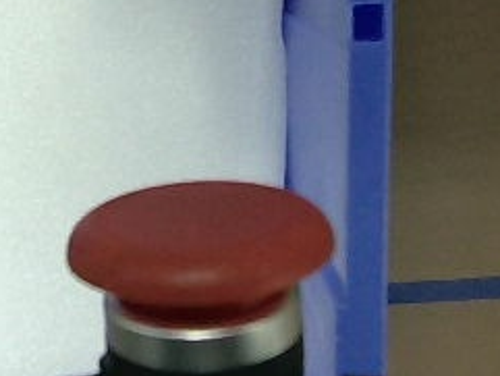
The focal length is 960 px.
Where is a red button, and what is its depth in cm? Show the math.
Position in the image: (200, 252)
Endpoints: (69, 254), (332, 254)
Apparent size = 332 − 69 = 263 px
Actual size ≈ 4.0 cm
Depth = focal length × actual size ÷ apparent size = 960 × 4.0 ÷ 263 = 14.6 cm
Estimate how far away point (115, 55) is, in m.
0.37
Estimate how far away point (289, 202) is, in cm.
15.4
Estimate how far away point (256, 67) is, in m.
0.37
